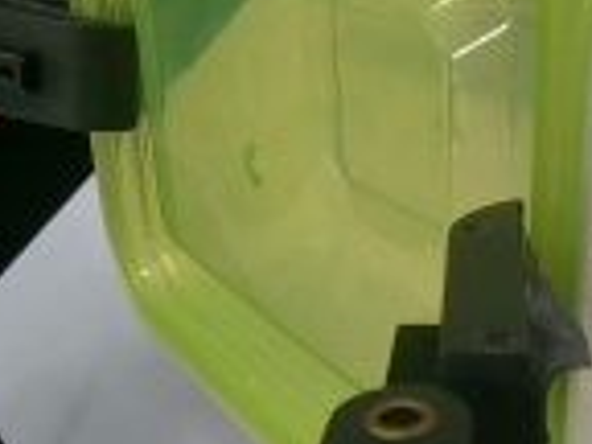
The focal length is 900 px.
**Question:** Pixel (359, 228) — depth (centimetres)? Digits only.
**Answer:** 20.0

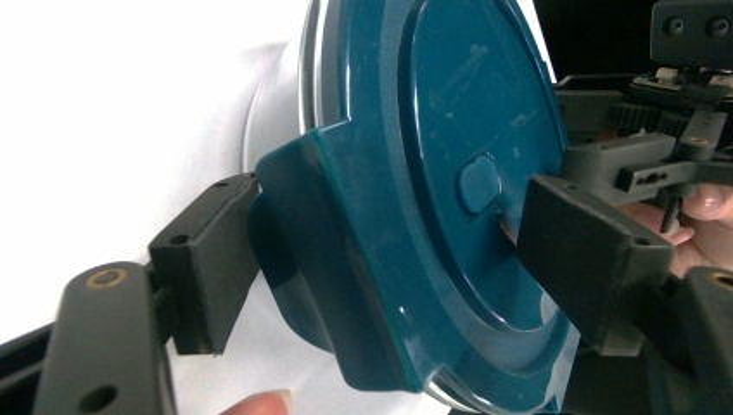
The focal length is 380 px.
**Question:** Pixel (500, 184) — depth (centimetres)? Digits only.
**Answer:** 9.7

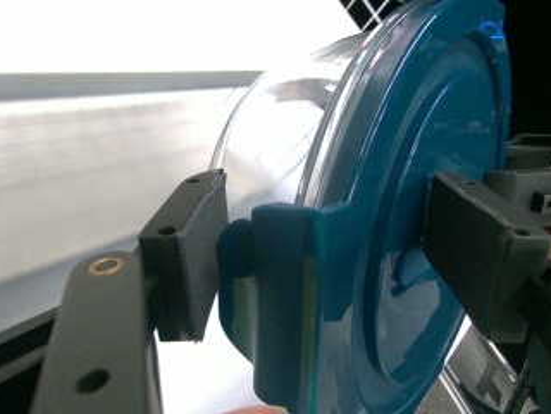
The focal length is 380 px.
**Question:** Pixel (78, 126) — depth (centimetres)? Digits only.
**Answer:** 34.9

